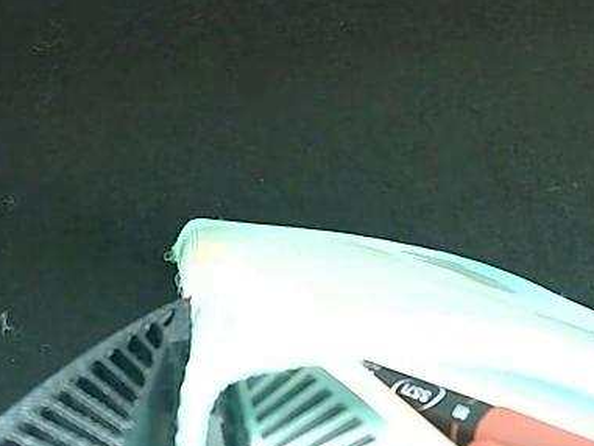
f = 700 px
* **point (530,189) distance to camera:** 30.4 cm
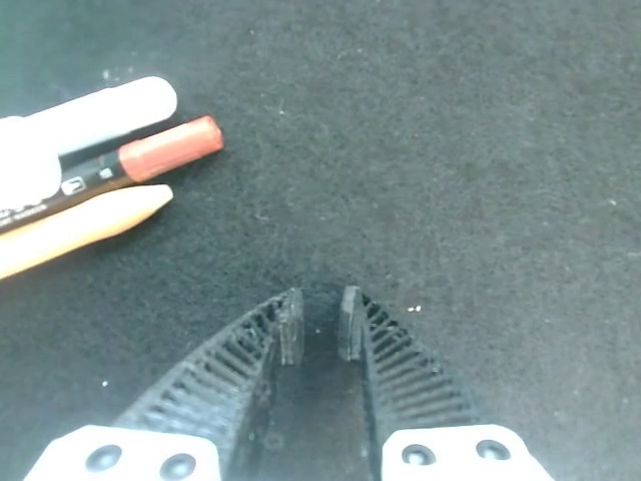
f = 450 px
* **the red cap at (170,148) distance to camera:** 13.1 cm
